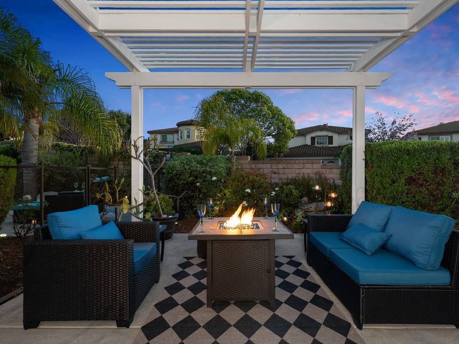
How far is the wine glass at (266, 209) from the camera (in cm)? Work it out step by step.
Edge pixels: (266, 197), (266, 218)
Physical size: about 22.7 cm
Size in the image = 218 - 197 = 21 px
Focal length: about 240 px
Depth = focal length * physical size / size in the image = 240 * 22.7 / 21 = 259.4 cm
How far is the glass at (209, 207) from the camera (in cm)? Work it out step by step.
Edge pixels: (210, 197), (208, 217)
Physical size: about 21.4 cm
Size in the image = sqrt((210 - 208)^2 + (217 - 197)^2) = 20 px
Depth = focal length * physical size / size in the image = 240 * 21.4 / 20 = 256.8 cm
